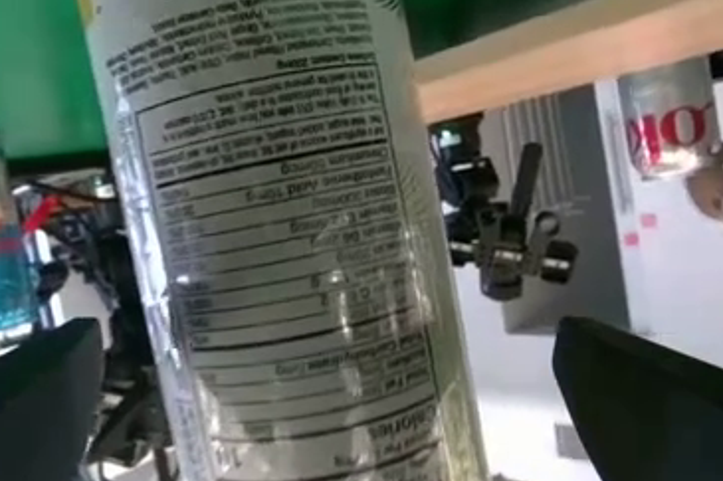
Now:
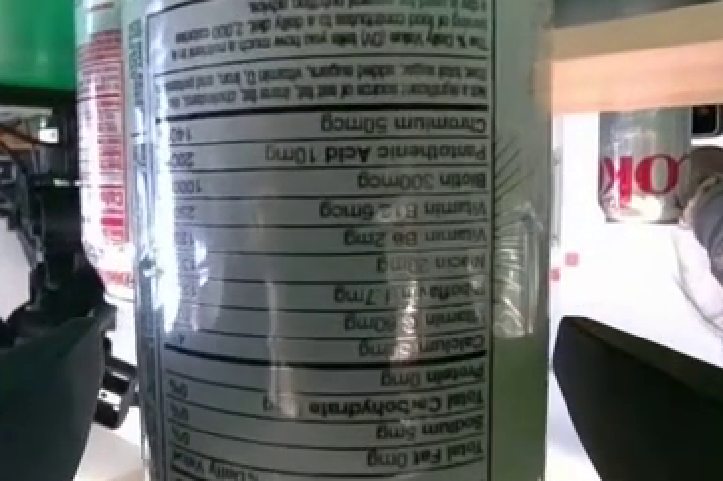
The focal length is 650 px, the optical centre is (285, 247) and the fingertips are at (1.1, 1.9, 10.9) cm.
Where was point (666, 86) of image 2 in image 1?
[670, 43]
